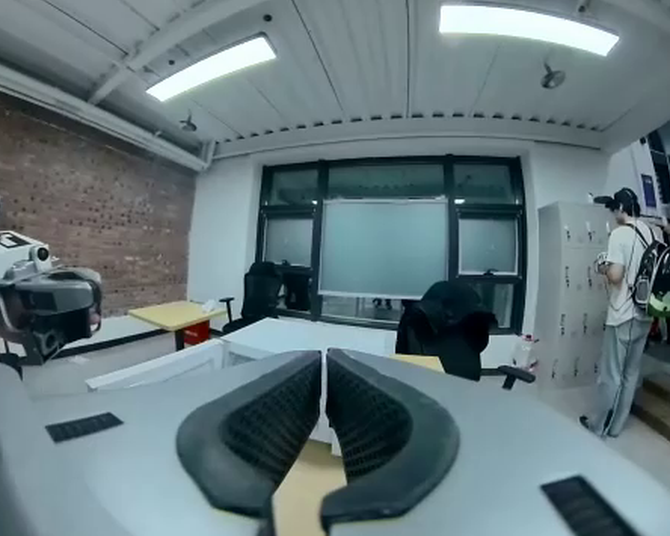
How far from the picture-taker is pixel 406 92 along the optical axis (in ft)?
6.15

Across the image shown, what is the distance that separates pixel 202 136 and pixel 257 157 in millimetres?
940

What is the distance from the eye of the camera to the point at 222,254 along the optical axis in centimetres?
316.9

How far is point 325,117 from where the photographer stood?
7.946 ft

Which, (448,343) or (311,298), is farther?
(311,298)

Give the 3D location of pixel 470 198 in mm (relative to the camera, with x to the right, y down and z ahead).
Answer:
(1789, -871, 2672)

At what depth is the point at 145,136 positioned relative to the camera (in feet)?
6.29

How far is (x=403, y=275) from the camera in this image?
2.90 meters

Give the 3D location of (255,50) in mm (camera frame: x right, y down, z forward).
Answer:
(-504, -1386, 1026)

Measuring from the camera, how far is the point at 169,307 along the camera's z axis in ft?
5.95

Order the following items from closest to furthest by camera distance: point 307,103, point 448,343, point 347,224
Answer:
1. point 448,343
2. point 307,103
3. point 347,224

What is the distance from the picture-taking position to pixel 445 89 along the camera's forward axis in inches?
68.98

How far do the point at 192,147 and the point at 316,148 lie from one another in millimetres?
2155

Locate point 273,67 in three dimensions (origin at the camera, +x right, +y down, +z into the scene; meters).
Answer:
(-0.545, -1.807, 1.552)

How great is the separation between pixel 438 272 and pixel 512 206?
4.248ft

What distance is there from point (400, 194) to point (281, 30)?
2318 millimetres

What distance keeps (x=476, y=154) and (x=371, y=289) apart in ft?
7.45

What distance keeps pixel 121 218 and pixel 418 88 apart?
3.78 meters

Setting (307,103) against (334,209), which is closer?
(307,103)

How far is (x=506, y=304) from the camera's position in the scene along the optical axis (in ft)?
8.59

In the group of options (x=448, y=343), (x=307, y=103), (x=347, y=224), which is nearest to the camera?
(x=448, y=343)

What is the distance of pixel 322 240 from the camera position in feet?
10.28

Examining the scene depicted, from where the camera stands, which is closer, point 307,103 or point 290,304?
point 307,103
